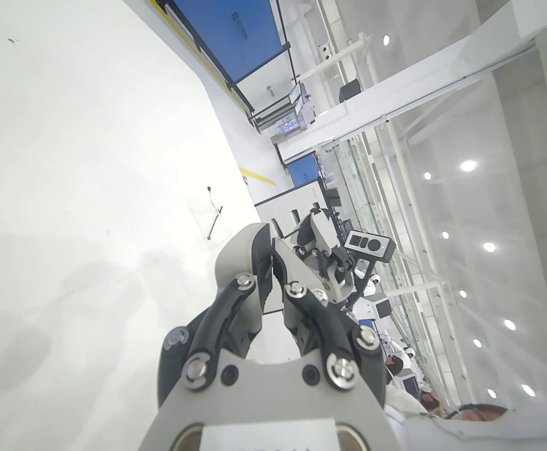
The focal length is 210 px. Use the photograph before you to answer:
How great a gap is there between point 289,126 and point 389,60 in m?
2.089

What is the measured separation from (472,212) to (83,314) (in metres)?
4.487

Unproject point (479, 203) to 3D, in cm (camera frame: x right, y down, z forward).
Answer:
(317.6, -54.3, 289.1)

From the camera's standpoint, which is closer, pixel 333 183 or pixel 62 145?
pixel 62 145

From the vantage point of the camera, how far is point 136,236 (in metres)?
0.207

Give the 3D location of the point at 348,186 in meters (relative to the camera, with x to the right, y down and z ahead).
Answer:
(1.909, -1.301, 4.763)

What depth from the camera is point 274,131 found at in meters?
4.106

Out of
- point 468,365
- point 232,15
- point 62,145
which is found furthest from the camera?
point 468,365

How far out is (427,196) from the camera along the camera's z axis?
151.60 inches

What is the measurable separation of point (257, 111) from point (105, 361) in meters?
3.886

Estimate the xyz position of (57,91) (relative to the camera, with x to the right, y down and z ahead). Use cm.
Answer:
(-20.6, -14.2, 17.8)

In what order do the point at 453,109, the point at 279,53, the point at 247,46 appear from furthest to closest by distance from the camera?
the point at 453,109
the point at 279,53
the point at 247,46

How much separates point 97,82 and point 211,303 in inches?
12.08

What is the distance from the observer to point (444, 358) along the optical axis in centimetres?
432.3

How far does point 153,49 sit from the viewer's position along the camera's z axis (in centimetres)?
34.9

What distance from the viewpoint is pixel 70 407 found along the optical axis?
119 mm

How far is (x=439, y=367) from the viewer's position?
427.7 cm

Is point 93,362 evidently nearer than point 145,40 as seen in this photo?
Yes

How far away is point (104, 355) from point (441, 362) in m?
6.465

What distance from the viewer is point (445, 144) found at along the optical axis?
3.134 metres

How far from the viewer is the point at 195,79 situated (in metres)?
0.472

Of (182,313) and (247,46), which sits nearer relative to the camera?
(182,313)

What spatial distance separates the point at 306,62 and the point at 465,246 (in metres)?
4.846
